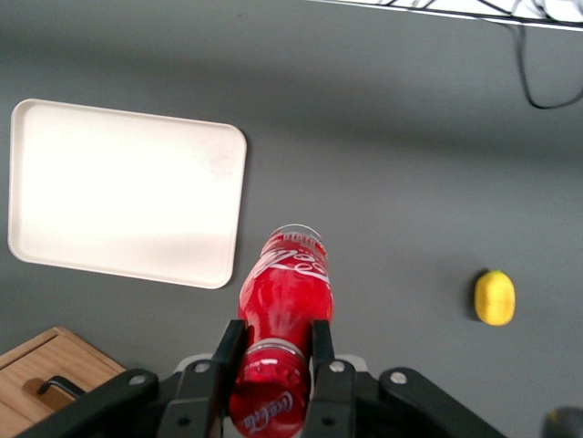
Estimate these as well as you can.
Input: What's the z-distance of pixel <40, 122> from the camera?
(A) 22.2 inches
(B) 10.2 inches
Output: (A)
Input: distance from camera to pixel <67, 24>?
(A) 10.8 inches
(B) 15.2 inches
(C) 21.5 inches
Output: (C)
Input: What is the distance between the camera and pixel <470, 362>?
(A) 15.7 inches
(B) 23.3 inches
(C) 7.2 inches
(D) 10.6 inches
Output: (B)
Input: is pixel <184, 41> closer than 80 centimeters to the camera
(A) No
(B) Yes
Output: (B)
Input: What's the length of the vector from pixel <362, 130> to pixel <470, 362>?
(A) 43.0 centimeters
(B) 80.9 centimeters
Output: (A)
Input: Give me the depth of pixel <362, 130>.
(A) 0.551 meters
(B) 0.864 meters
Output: (A)
